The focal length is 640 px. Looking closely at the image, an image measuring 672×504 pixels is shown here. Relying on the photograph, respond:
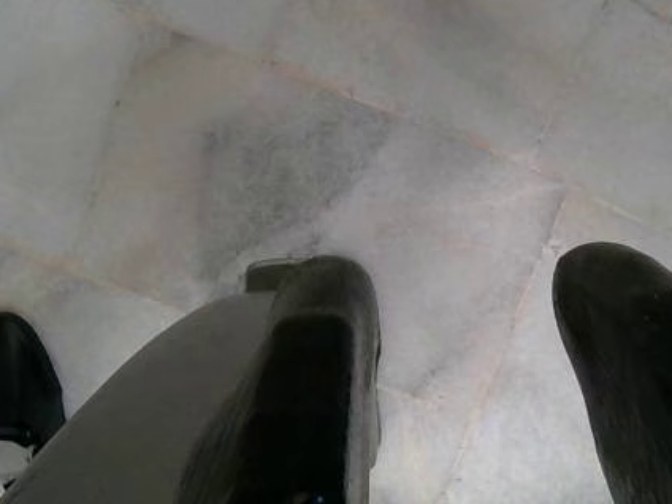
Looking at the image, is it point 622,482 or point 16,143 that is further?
point 16,143

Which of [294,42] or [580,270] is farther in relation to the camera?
[294,42]

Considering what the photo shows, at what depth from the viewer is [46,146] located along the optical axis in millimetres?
647

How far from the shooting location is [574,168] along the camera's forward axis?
0.609 metres

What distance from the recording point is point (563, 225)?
612 millimetres

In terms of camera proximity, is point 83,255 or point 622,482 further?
point 83,255

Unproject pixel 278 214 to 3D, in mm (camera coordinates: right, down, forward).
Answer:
(-56, -37, 633)

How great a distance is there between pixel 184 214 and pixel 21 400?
0.230 metres

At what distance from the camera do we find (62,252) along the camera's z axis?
65.1 centimetres

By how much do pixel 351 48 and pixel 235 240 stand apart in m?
0.218

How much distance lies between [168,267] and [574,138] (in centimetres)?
41.7

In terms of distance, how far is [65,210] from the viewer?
0.649 metres

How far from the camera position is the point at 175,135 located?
2.090 feet

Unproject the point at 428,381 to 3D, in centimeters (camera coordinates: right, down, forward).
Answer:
(9.2, 12.7, 62.9)

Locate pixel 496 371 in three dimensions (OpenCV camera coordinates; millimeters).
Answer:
(159, 118, 624)

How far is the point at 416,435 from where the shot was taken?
632 millimetres

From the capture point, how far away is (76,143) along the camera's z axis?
0.644 meters

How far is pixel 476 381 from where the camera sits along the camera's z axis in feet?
2.052

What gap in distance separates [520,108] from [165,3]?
358mm

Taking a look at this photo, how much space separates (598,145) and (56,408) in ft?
1.924

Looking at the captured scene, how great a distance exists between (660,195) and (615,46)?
0.500 feet
